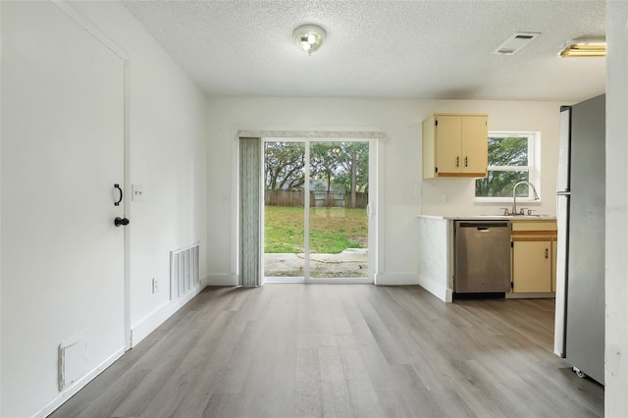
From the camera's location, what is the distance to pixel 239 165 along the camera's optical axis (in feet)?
12.2

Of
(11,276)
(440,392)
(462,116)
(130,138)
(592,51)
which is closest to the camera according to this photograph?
(11,276)

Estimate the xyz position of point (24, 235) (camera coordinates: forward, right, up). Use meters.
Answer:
(1.26, -1.30, -0.12)

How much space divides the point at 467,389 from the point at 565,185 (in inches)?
55.7

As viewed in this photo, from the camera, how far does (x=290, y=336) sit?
2.24 meters

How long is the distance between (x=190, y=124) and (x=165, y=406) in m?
2.72

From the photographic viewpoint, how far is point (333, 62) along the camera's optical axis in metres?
2.81

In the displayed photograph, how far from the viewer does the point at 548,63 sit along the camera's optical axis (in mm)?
2850

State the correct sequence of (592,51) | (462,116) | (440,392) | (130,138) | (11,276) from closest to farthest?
(11,276) → (440,392) → (130,138) → (592,51) → (462,116)

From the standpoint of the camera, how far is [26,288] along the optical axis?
127 centimetres

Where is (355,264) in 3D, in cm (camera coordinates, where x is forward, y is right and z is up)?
(391, 58, -77)

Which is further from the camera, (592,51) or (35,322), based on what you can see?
(592,51)

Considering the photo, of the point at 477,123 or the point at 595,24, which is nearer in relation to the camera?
the point at 595,24

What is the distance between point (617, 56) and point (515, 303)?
9.78 feet

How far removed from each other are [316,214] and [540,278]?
271 cm

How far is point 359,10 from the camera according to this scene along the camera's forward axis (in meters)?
2.05

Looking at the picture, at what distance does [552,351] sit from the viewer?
201 cm

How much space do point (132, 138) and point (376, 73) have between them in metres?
2.42

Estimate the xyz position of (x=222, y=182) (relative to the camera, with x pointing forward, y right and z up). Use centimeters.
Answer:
(372, -121, 36)

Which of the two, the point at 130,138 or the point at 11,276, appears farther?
the point at 130,138

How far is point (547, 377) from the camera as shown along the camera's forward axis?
1702 mm

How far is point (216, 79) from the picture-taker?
323 centimetres

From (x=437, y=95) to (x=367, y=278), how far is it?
2580 mm
